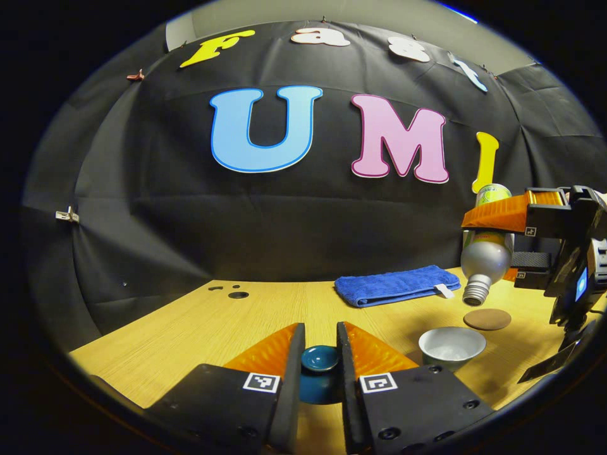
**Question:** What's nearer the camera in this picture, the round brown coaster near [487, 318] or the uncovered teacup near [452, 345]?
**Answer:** uncovered teacup

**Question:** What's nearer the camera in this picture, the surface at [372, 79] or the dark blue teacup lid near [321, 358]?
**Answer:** dark blue teacup lid near [321, 358]

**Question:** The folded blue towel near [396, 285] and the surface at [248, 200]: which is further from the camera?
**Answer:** surface at [248, 200]

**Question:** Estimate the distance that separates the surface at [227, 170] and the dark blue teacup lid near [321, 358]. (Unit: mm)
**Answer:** 561

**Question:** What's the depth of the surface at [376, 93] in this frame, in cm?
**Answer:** 50.3

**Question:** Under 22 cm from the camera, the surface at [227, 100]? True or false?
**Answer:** false

